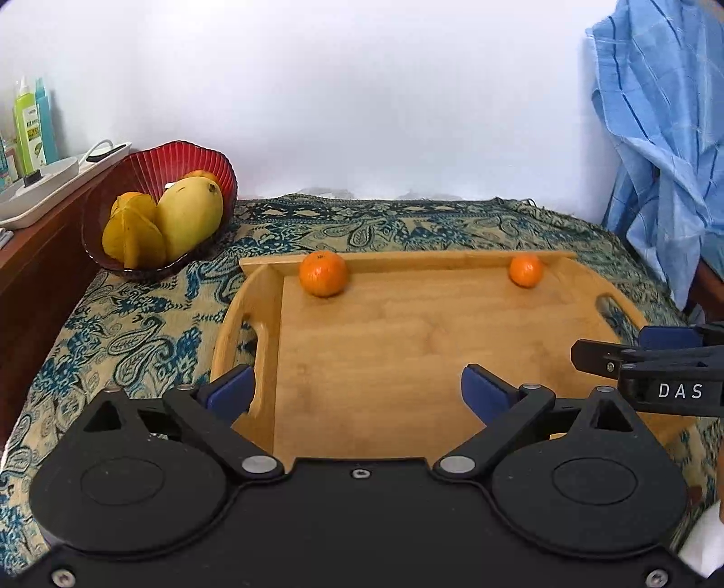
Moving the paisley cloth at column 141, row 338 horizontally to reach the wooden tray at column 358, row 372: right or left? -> right
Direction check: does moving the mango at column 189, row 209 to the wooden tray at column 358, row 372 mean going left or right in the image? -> right
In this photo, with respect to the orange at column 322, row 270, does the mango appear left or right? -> left
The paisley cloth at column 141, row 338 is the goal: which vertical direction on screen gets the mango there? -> down
